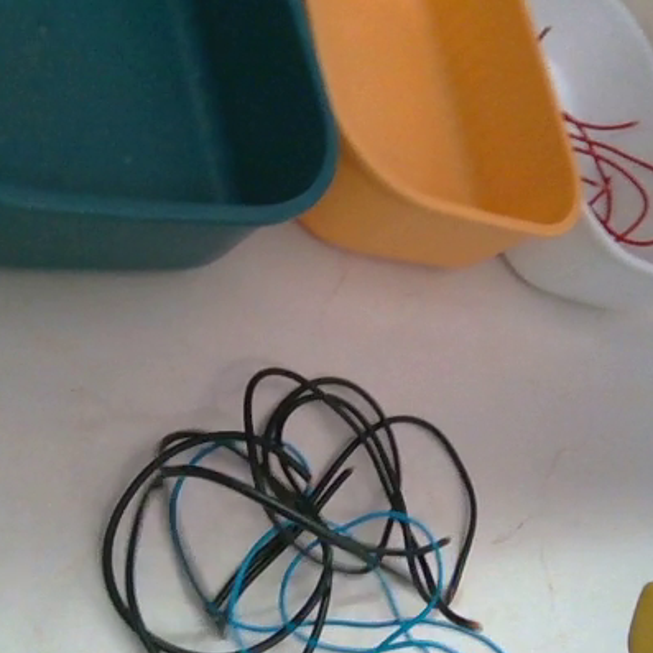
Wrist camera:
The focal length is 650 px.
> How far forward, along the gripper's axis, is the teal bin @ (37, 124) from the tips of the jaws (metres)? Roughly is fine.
~0.20 meters.
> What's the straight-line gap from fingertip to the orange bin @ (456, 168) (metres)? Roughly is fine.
~0.35 meters.
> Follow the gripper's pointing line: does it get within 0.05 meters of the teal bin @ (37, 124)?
No.
